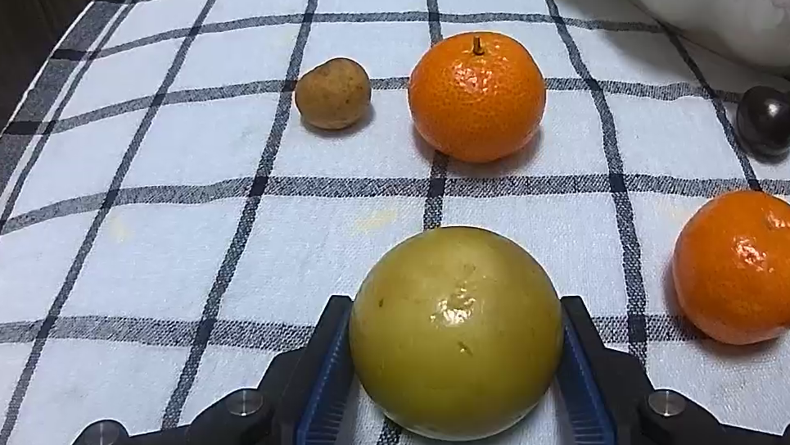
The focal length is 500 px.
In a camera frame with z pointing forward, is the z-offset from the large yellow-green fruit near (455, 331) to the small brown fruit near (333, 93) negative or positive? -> positive
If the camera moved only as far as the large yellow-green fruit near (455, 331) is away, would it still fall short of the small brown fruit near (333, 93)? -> yes
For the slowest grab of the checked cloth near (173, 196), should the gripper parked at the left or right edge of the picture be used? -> right
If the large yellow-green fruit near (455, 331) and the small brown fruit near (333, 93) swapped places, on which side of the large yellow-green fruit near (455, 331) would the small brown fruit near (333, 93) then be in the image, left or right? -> right
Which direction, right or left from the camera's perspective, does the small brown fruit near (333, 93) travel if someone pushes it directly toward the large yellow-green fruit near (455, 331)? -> right
